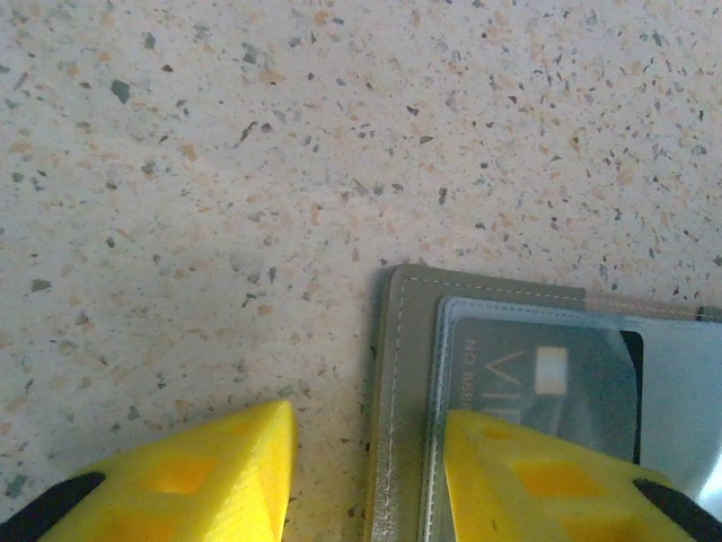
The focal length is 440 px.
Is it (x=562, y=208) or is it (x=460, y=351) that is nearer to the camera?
(x=460, y=351)

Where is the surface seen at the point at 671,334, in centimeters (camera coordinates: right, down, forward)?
(8.4, 1.7, 11.7)

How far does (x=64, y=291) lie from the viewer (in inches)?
3.16

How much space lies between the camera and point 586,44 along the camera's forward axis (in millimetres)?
128

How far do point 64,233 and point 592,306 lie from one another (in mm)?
128

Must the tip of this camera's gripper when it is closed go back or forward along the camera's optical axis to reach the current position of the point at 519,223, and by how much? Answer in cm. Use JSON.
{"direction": "forward", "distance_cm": 2.3}

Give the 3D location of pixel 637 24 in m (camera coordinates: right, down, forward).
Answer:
(0.087, -0.077, 0.136)

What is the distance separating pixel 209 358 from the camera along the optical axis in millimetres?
88

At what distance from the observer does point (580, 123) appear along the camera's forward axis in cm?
12.6

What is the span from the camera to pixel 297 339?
95mm

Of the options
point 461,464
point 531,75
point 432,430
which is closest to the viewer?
point 461,464

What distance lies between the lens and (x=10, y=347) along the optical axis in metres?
0.077

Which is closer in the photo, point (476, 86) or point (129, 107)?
point (129, 107)

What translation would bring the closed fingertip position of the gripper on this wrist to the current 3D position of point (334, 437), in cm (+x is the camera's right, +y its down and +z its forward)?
(-0.7, 0.2, 0.3)

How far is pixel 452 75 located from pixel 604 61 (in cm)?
5.4

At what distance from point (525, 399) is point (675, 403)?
47 millimetres

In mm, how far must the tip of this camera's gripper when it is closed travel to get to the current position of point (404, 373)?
15

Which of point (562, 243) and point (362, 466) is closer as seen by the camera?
point (362, 466)

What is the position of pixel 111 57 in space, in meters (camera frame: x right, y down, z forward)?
(-0.049, -0.042, 0.085)

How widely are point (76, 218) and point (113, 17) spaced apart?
0.133 ft

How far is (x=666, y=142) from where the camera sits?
0.451 feet

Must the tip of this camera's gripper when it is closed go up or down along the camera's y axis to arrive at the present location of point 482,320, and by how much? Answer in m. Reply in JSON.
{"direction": "up", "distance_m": 0.023}

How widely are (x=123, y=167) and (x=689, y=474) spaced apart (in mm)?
158

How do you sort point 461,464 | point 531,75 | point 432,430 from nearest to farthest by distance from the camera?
point 461,464 < point 432,430 < point 531,75

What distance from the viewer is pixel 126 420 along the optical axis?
0.271ft

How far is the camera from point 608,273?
0.414ft
